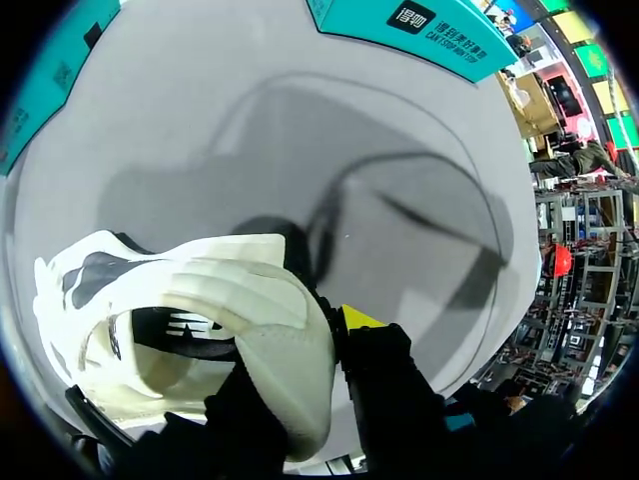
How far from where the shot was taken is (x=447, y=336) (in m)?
0.238

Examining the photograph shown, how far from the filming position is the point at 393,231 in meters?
0.208

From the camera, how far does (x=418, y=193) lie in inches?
8.65

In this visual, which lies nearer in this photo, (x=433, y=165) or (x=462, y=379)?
(x=433, y=165)

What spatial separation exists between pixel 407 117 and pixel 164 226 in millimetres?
285

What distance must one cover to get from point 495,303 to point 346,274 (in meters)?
0.331

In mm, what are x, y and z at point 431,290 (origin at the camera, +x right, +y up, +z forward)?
(130, -73, 224)

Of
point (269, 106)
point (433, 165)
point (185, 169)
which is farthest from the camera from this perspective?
point (433, 165)

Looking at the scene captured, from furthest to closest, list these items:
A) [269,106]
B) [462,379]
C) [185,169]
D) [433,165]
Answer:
[462,379] → [433,165] → [269,106] → [185,169]

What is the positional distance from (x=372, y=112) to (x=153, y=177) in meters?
0.231

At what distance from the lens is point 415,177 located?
0.720ft

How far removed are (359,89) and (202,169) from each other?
0.186 m

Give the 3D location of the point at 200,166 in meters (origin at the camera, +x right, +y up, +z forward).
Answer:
(-0.105, 0.054, 0.153)

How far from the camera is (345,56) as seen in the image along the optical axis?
0.198 meters

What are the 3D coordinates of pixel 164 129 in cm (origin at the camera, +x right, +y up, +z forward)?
(-15.0, 9.4, 14.0)

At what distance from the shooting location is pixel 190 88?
14.5 cm

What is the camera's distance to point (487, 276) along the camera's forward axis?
26.9 cm

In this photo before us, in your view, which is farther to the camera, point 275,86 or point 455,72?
point 455,72

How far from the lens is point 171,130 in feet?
0.467

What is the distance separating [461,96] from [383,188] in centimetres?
28.6

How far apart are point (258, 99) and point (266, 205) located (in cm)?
10.5

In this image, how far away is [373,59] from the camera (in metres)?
0.210

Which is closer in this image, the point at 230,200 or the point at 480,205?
the point at 230,200
